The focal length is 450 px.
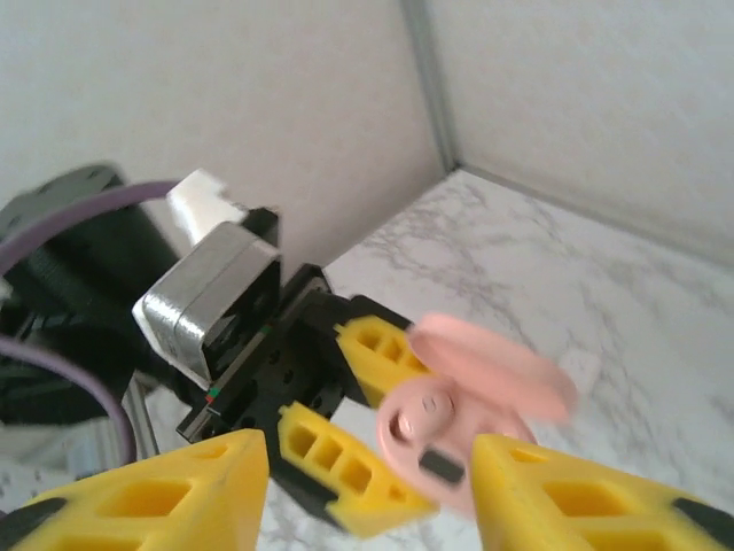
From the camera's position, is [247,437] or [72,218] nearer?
[247,437]

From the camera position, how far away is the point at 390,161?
0.87 metres

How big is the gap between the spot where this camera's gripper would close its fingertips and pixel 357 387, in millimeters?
120

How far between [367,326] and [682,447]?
0.41m

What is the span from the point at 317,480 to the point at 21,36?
0.61 metres

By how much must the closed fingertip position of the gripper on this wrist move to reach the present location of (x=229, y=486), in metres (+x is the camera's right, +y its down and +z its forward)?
(-0.023, -0.002, -0.023)

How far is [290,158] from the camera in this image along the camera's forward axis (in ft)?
2.46

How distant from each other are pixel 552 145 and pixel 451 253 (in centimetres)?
22.9

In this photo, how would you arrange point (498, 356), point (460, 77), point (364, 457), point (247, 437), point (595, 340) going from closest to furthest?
point (247, 437) < point (498, 356) < point (364, 457) < point (595, 340) < point (460, 77)

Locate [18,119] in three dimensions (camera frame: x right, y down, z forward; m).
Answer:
(-0.416, -0.184, 0.527)

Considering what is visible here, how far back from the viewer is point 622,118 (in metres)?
0.57

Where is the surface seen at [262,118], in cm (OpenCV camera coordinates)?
(-16.6, -24.3, 69.3)

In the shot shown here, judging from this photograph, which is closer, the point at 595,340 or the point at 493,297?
the point at 595,340

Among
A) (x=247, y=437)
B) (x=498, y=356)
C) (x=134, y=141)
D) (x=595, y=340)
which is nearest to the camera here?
(x=247, y=437)

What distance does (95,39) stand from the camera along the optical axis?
0.53m

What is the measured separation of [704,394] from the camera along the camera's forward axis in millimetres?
459

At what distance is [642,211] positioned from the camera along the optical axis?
0.63 metres

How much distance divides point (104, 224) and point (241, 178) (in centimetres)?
53.5

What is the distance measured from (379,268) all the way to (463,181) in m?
0.25

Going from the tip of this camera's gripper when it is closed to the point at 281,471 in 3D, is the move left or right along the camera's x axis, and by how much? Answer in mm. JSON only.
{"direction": "left", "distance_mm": 32}

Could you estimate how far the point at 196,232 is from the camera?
0.16 meters

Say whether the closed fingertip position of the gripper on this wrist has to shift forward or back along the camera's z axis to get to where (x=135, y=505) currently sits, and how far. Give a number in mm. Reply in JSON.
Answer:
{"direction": "back", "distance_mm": 23}

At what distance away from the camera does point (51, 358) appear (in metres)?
0.21

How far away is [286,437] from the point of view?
6.53 inches

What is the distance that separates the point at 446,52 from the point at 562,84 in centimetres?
23.7

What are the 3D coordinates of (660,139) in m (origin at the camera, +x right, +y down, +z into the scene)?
(0.357, -0.167, 0.545)

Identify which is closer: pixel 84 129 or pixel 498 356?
pixel 498 356
